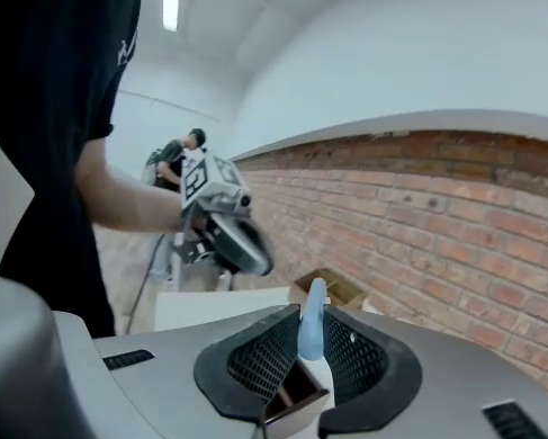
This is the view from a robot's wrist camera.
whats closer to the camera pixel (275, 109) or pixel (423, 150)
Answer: Pixel (423, 150).
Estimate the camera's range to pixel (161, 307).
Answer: 356 mm.
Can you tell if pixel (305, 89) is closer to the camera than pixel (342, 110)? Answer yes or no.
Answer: No.
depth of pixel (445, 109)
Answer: 237 mm.
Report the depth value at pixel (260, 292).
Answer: 541 mm.
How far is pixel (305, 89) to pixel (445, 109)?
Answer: 807 mm.
